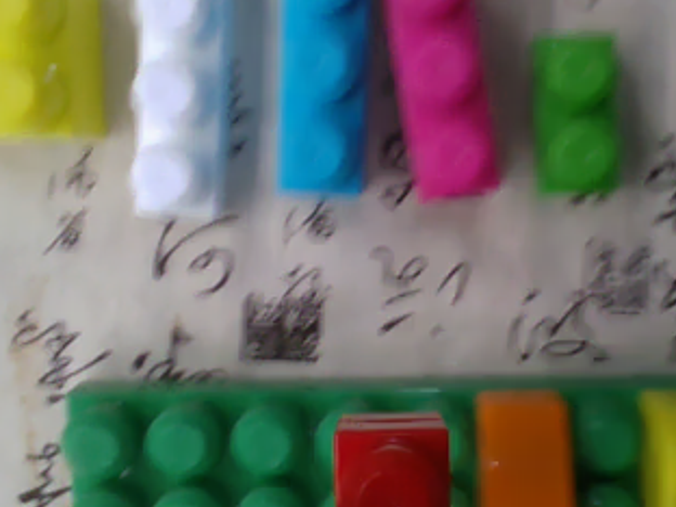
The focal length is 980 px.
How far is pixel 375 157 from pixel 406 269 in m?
0.047

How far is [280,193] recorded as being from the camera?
395 mm

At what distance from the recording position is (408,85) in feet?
1.130

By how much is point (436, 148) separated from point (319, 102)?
4.5 cm

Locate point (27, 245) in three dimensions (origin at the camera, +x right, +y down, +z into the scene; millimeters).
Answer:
(-124, -3, 403)

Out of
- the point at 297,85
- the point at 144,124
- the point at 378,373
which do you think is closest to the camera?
the point at 297,85

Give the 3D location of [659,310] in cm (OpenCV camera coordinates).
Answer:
(13.1, 2.3, 38.9)

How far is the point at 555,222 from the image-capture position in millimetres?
390

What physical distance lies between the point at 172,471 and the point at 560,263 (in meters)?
0.171

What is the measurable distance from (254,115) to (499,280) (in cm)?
11.8

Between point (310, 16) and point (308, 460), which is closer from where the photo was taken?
point (310, 16)

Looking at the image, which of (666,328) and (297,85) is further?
(666,328)

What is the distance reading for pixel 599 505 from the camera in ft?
1.186

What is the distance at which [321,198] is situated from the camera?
394 mm

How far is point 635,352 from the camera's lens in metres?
0.391

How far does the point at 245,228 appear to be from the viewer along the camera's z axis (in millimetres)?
397

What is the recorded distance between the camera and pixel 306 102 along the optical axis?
34.7 cm

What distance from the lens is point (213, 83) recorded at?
37.2 centimetres

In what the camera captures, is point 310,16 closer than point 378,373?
Yes

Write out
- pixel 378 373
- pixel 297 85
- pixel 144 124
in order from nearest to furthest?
pixel 297 85, pixel 144 124, pixel 378 373

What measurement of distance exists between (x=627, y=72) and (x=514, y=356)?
0.122 m

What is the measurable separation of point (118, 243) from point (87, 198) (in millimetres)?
22

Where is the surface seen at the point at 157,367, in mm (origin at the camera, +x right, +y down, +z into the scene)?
(-73, 46, 403)
